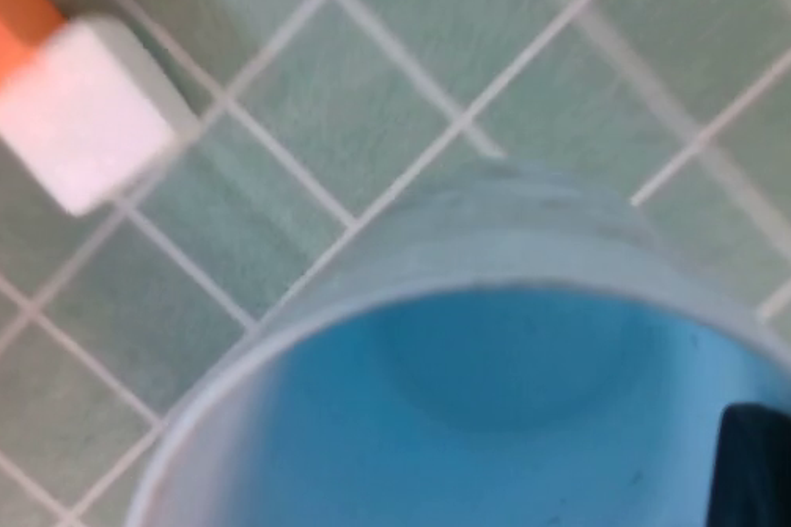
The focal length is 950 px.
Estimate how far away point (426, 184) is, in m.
0.289
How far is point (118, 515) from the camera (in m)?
0.310
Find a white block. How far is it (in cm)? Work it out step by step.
Pixel: (93, 112)
Edge pixels: (38, 53), (140, 170)
Apparent size = sqrt((140 - 38)^2 + (170 - 53)^2) = 155 px
Physical size ≈ 4.0 cm
Distance = focal length * physical size / apparent size = 950 * 4.0 / 155 = 24.5 cm
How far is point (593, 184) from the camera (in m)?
0.283
